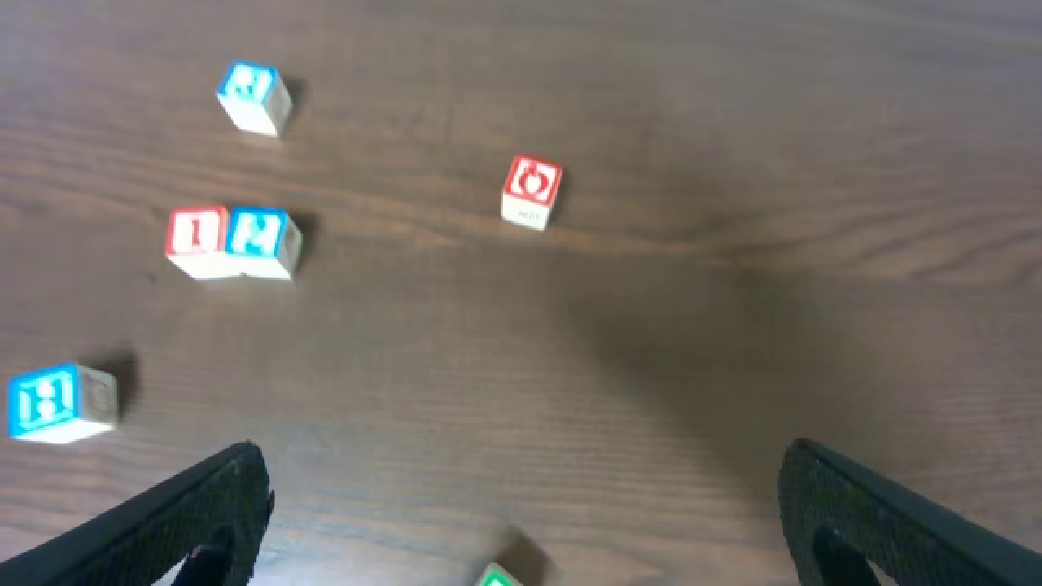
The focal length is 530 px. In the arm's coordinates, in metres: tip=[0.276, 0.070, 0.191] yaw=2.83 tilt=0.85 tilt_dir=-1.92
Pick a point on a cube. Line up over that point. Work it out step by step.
Cube: at (62, 406)
Spot straight below the gripper: (502, 510)
Error right in the image ~ -0.219 m
Error up in the image ~ 0.045 m
Image right, in the arm's axes = (cos(yaw), sin(yaw)) = (cos(2.83), sin(2.83)) = (-0.952, 0.307)
Image up, in the arm's axes = (-sin(yaw), cos(yaw)) = (-0.307, -0.952)
Move = error right * image right + error up * image up = -0.219 * (-0.952, 0.307) + 0.045 * (-0.307, -0.952) = (0.195, -0.110) m
New position = tip + move = (0.276, 0.070) + (0.195, -0.110) = (0.471, -0.040) m
Distance to move = sqrt(0.195**2 + (-0.110)**2) = 0.224 m
Already lined up (within 0.02 m)? 0.224 >= 0.02, so no
